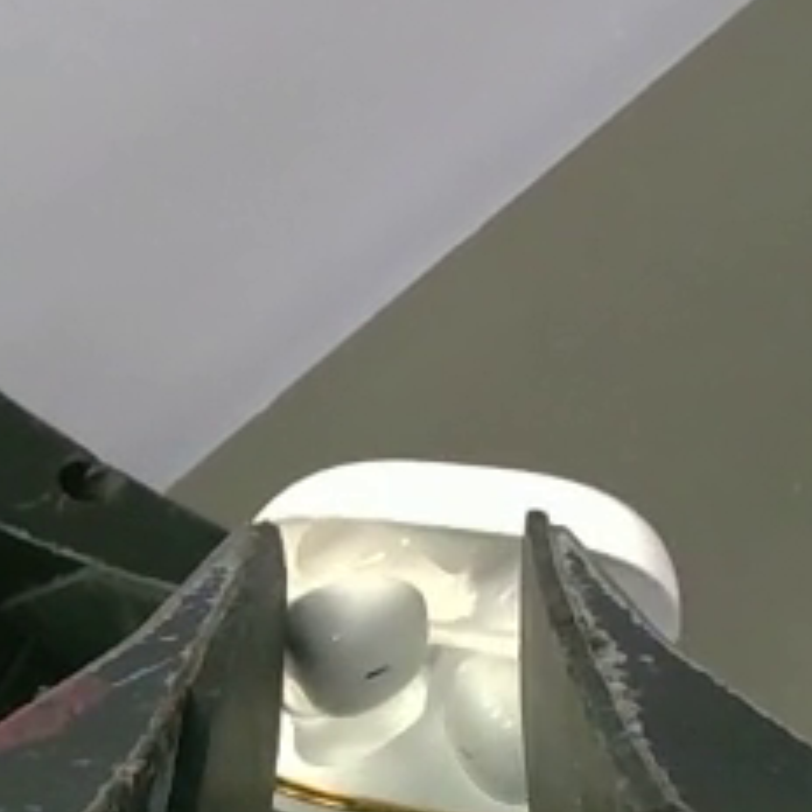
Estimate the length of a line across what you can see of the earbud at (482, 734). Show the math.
True size ≈ 1.5 cm
Endpoints: (477, 655), (487, 791)
Size in the image = √((487 - 477)² + (791 - 655)²) = 136 px
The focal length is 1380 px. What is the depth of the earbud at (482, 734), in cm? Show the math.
Depth = focal length · true size / size in the image = 1380 · 1.5 / 136 = 15.2 cm
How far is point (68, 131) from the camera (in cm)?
64.3
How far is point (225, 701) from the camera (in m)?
0.101
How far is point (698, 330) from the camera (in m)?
0.612
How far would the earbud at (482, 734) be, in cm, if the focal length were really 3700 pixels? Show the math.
Depth = focal length · true size / size in the image = 3700 · 1.5 / 136 = 40.8 cm
